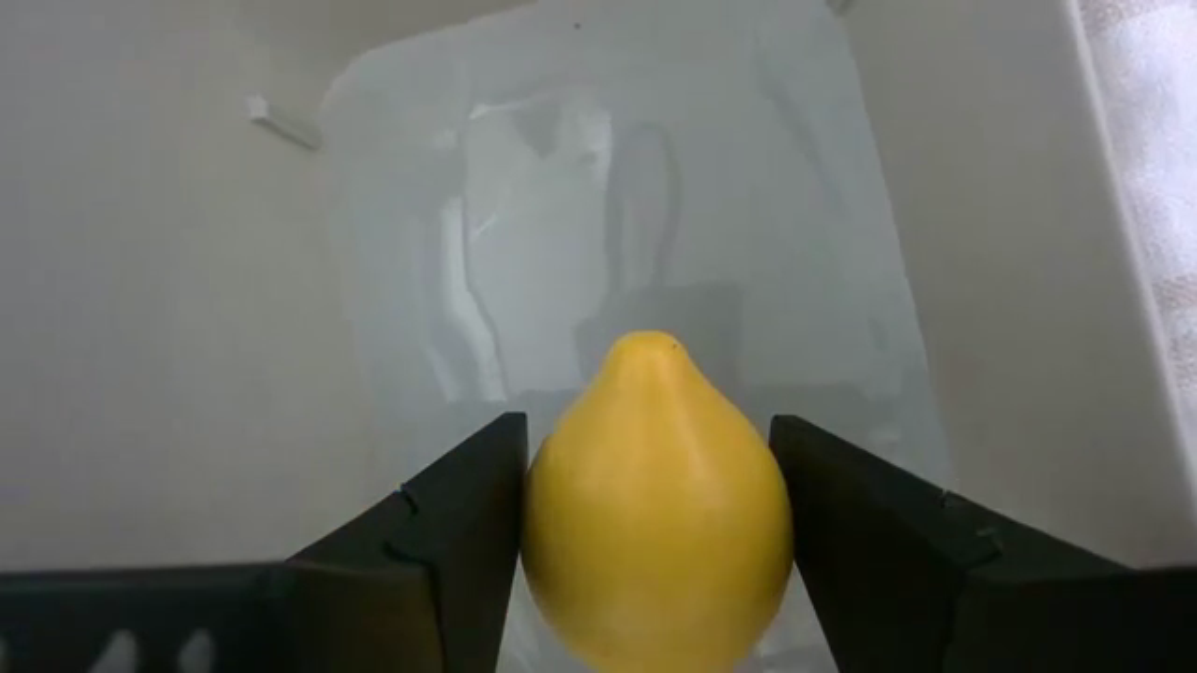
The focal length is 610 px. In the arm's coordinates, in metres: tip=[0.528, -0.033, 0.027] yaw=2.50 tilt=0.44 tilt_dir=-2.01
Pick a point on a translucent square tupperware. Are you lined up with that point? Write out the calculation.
Translucent square tupperware: at (618, 223)
Going straight down, the gripper lands at: (659, 447)
Error right in the image ≈ -0.007 m
Error up in the image ≈ 0.043 m
Image right, in the arm's axes = (cos(yaw), sin(yaw)) = (cos(2.50), sin(2.50)) = (-0.801, 0.598)
Image up, in the arm's axes = (-sin(yaw), cos(yaw)) = (-0.598, -0.801)
Move = error right × image right + error up × image up = -0.007 × (-0.801, 0.598) + 0.043 × (-0.598, -0.801) = (-0.020, -0.039) m
Goal = tip + move = (0.528, -0.033) + (-0.020, -0.039) = (0.508, -0.072) m
Distance to move = √((-0.020)² + (-0.039)²) = 0.044 m
Lined up (within 0.02 m)? 0.044 ≥ 0.02, so no
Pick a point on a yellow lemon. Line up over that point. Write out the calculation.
Yellow lemon: at (653, 543)
Going straight down, the gripper lands at: (659, 447)
Error right in the image ≈ -0.001 m
Error up in the image ≈ -0.009 m
Image right, in the arm's axes = (cos(yaw), sin(yaw)) = (cos(2.50), sin(2.50)) = (-0.801, 0.598)
Image up, in the arm's axes = (-sin(yaw), cos(yaw)) = (-0.598, -0.801)
Move = error right × image right + error up × image up = -0.001 × (-0.801, 0.598) + (-0.009) × (-0.598, -0.801) = (0.006, 0.007) m
Goal = tip + move = (0.528, -0.033) + (0.006, 0.007) = (0.534, -0.026) m
Distance to move = √(0.006² + 0.007²) = 0.009 m
Lined up to begin with (within 0.02 m)? 0.009 < 0.02, so yes
